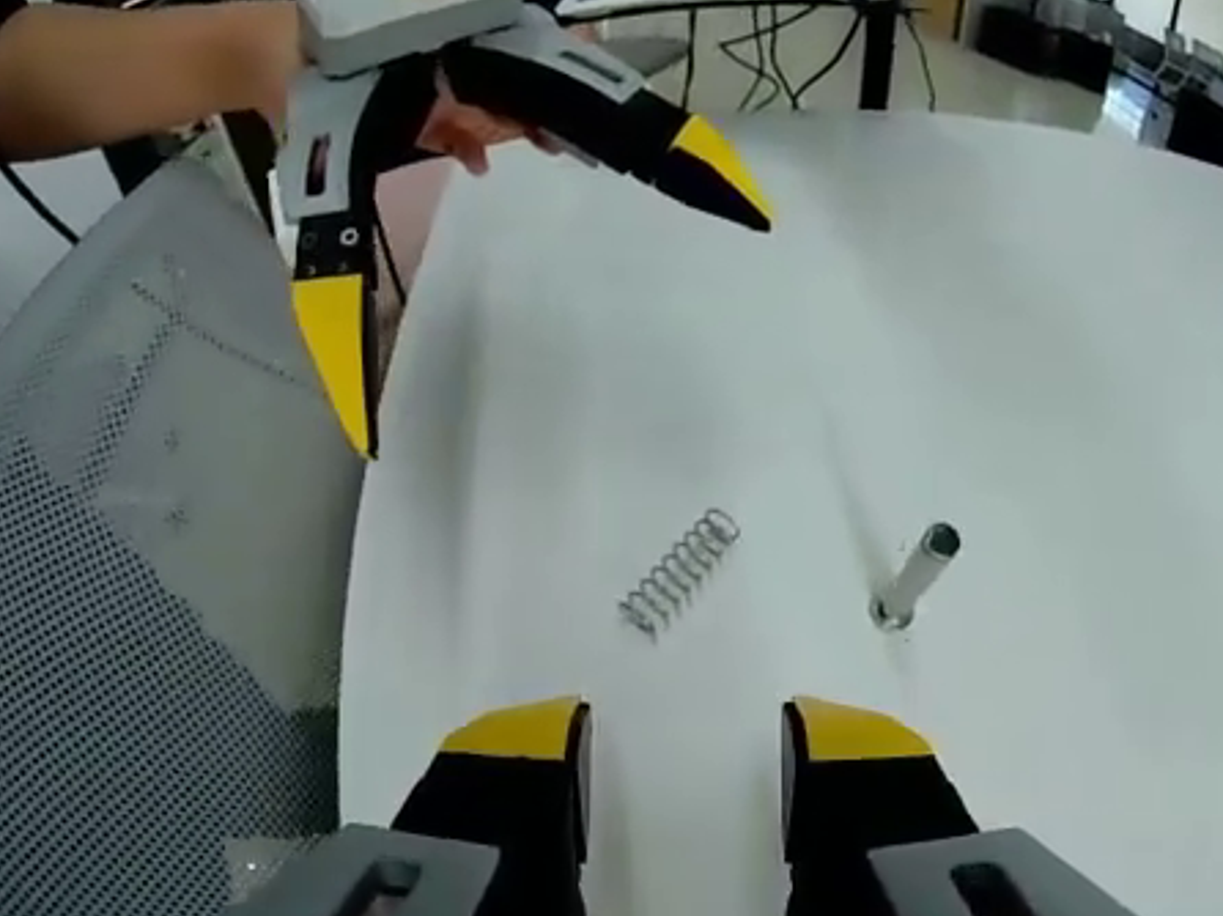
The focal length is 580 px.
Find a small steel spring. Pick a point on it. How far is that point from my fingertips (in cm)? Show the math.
Where the fingertips would meet: pixel (682, 721), depth ≈ 12.5 cm
Small steel spring: pixel (686, 566), depth ≈ 21.3 cm
Ahead = object depth - fingertip depth = 21.3 - 12.5 = 8.8 cm
Right of the fingertips ≈ 0.4 cm
Down from the fingertips ≈ -2.1 cm
Total distance = √(ahead² + right² + down²) = √(8.8² + 0.4² + (-2.1)²) = 9.1 cm
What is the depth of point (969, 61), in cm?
327.5
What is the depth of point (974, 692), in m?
0.173
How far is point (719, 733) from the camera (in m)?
0.175
